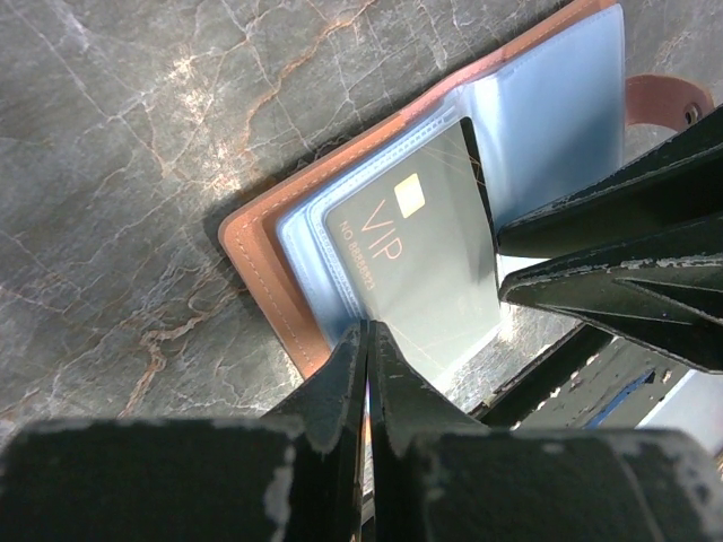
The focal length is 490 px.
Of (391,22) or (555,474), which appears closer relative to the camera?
(555,474)

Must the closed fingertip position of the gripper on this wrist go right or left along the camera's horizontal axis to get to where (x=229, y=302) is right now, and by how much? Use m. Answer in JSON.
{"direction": "left", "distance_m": 0.036}

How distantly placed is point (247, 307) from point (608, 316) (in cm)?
11.8

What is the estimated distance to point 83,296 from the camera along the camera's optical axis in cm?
10.8

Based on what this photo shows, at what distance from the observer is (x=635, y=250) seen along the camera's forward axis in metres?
0.139

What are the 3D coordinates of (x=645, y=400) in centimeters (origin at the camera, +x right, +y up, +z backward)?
(20.6, -9.4, -34.7)

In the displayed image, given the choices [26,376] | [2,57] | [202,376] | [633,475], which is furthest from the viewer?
[202,376]

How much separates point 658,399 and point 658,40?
0.888 ft

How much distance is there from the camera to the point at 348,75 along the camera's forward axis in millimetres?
126

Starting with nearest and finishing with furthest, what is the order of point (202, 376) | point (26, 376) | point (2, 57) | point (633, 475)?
point (633, 475) → point (2, 57) → point (26, 376) → point (202, 376)

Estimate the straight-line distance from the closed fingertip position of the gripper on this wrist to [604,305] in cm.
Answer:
7.9

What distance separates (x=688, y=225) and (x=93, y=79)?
0.149 metres

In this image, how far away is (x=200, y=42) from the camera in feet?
0.341

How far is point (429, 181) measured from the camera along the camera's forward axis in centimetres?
14.2

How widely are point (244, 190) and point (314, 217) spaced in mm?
18

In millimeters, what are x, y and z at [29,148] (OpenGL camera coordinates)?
(-63, 23, -94)

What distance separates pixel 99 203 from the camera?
10.4cm

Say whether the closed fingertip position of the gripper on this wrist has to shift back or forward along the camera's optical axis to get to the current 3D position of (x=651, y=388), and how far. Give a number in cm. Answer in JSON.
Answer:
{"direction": "forward", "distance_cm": 19.3}

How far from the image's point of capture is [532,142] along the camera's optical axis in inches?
6.36

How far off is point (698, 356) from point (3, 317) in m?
0.195

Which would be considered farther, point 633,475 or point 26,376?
point 26,376

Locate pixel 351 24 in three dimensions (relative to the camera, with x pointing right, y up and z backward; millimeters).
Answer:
(-2, 62, -122)

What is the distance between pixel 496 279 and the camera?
17.8 centimetres

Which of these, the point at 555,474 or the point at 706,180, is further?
the point at 706,180

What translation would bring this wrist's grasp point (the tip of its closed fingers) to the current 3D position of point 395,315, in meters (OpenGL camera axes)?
(0.009, 0.005, -0.004)

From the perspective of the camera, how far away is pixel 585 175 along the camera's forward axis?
7.25 inches
